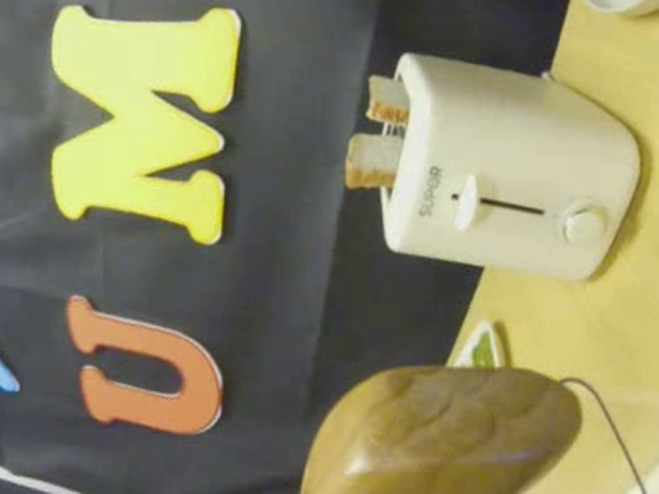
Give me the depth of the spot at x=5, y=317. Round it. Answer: about 0.91 meters
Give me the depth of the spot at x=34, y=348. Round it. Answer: about 0.93 meters
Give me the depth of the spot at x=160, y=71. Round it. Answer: about 0.67 meters
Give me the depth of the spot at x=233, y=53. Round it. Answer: about 0.65 meters
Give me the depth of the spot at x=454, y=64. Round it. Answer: about 0.43 meters
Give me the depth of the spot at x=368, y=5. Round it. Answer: about 0.59 meters
